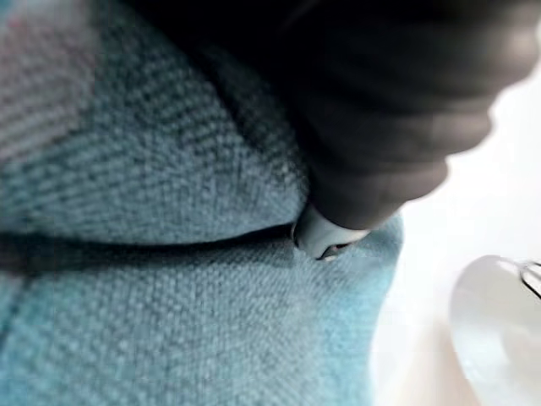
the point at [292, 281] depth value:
9.5 centimeters
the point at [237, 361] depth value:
8.5 centimeters
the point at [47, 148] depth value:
5.6 centimeters
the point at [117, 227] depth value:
6.8 centimeters
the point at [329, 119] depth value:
6.1 centimeters
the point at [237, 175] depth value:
6.9 centimeters
